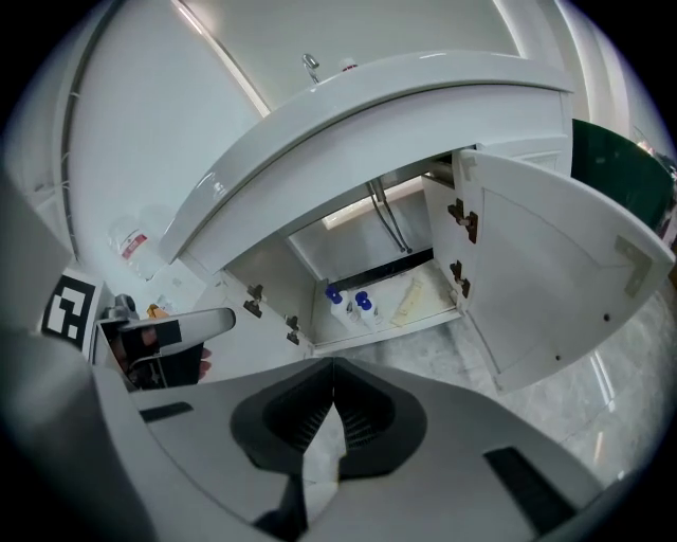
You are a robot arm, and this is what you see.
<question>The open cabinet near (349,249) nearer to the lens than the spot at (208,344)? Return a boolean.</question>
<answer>False</answer>
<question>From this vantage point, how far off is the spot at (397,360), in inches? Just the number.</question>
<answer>24.4</answer>
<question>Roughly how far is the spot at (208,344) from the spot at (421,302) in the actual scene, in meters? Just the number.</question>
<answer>0.603</answer>
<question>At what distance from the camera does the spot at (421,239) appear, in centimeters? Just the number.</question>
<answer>78.2</answer>
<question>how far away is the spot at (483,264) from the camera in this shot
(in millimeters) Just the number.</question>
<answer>245</answer>
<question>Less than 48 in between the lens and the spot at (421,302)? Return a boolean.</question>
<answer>True</answer>
